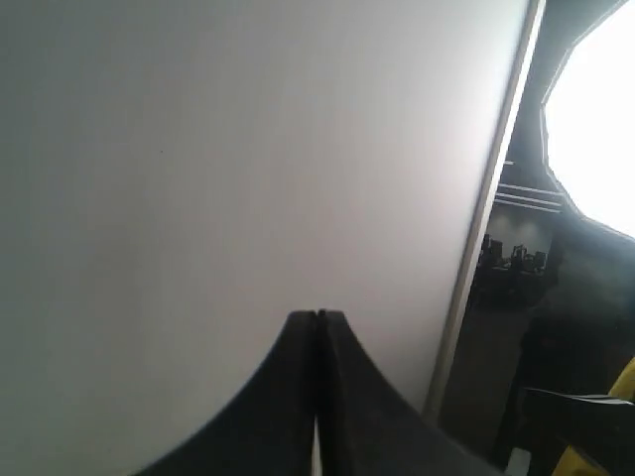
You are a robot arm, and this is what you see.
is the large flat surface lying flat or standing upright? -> it looks upright
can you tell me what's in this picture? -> a big plain pale panel fills most of the view, with a dark pointed shape at the bottom, a dark cluttered area and a very bright white patch on the right, and a bit of yellow in the lower right corner.
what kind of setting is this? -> it looks like a dim indoor space with some dark equipment or furniture off to the right.
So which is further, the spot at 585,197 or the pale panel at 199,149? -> The spot at 585,197.
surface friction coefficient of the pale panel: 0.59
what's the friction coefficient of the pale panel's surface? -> the pale panel's surface friction coefficient is 0.59.
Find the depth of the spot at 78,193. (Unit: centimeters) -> Looks like 62.3 centimeters.
